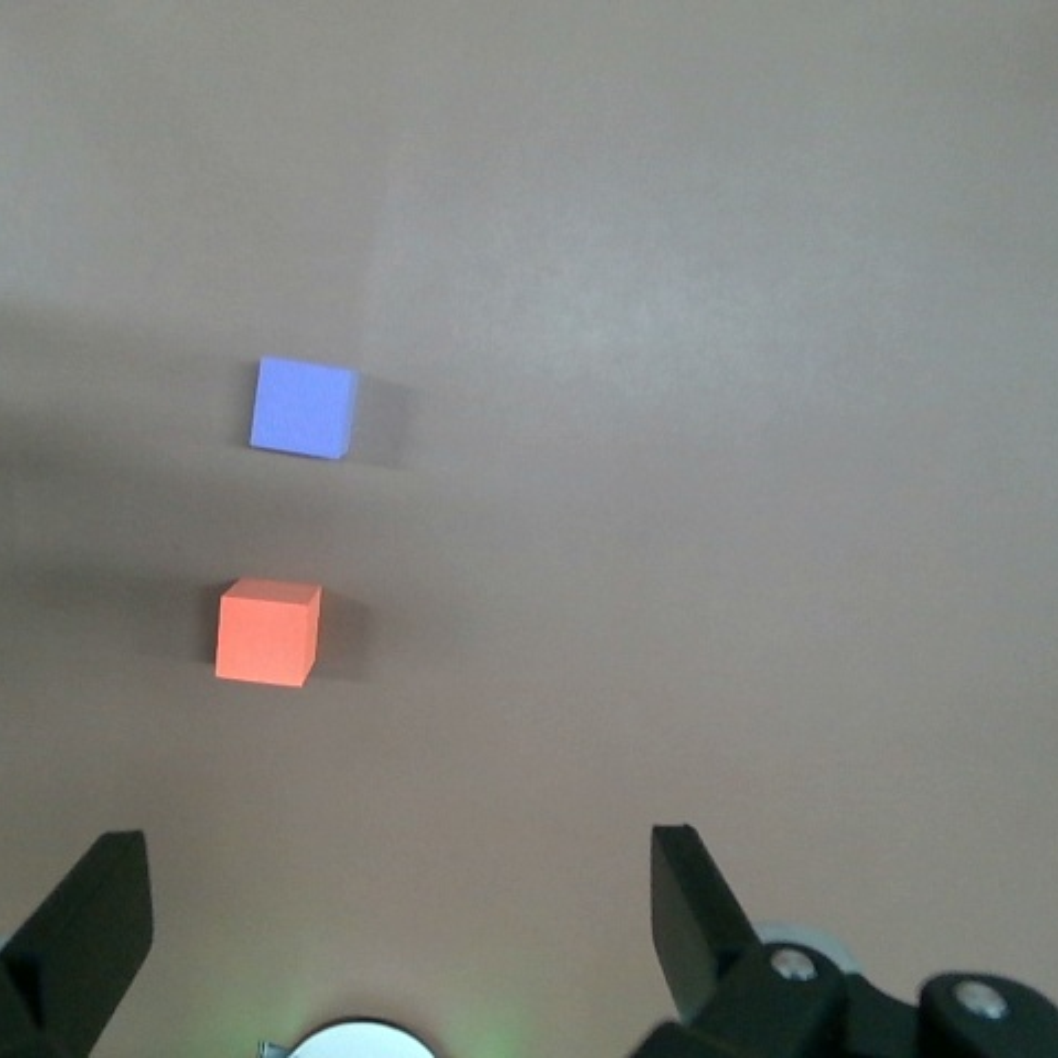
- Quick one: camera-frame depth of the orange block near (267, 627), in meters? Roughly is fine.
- around 0.59 meters
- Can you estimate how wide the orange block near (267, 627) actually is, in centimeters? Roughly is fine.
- around 7 centimeters
